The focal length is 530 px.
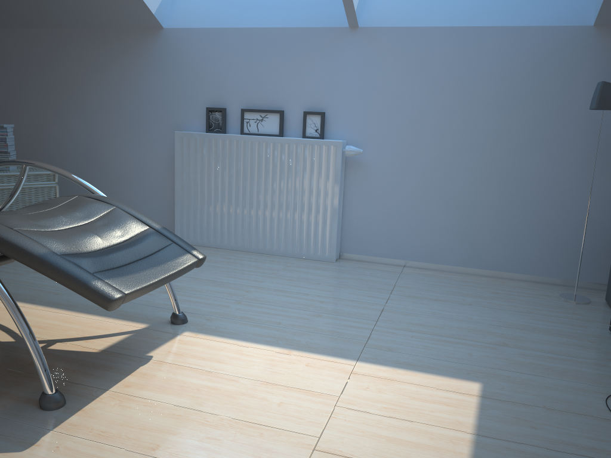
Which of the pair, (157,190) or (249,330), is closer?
(249,330)

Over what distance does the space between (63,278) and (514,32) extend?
9.00 feet

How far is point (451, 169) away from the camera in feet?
10.8

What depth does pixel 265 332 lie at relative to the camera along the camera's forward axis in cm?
230

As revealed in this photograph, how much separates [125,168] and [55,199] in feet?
5.98

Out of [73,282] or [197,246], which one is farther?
[197,246]

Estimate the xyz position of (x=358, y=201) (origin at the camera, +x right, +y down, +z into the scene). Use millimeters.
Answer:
(350, -180, 3509)

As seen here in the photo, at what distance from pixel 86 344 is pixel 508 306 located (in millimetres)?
2062

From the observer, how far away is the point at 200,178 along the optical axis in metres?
3.69

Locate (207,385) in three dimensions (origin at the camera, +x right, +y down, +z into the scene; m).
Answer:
(-0.34, 0.54, 1.82)

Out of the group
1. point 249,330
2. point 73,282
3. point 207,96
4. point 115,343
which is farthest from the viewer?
point 207,96

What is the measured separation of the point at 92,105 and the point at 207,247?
1.41 meters

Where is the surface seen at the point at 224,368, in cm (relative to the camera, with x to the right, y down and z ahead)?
(-30, 51, 194)

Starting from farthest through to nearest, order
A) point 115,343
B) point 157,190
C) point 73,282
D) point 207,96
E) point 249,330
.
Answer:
point 157,190 > point 207,96 > point 249,330 > point 115,343 > point 73,282

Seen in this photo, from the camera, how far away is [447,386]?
6.20 ft

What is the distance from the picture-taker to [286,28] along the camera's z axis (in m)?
3.45

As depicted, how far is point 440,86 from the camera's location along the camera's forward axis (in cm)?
323

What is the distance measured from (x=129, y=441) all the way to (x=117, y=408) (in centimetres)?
19

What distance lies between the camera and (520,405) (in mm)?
1781

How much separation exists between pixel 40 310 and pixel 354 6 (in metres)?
2.39

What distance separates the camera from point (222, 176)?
3634mm

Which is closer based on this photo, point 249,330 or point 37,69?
point 249,330

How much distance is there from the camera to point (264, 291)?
9.35 feet
